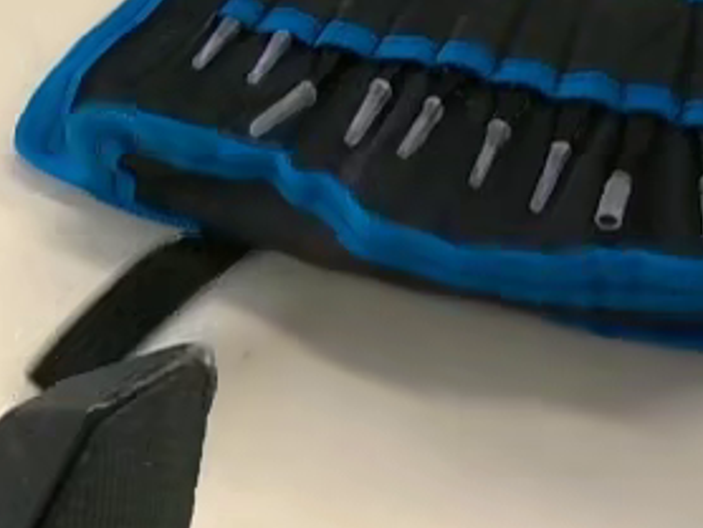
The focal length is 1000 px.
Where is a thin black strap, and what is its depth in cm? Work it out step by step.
Pixel: (170, 274)
Edge pixels: (38, 387), (213, 238)
Apparent span = √((213 - 38)² + (387 - 238)²) = 230 px
Physical span ≈ 5.3 cm
Depth = focal length · physical span / apparent span = 1000 · 5.3 / 230 = 23.0 cm
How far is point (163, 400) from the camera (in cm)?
8.7
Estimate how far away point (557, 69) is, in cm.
27.9
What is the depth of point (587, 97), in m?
0.267
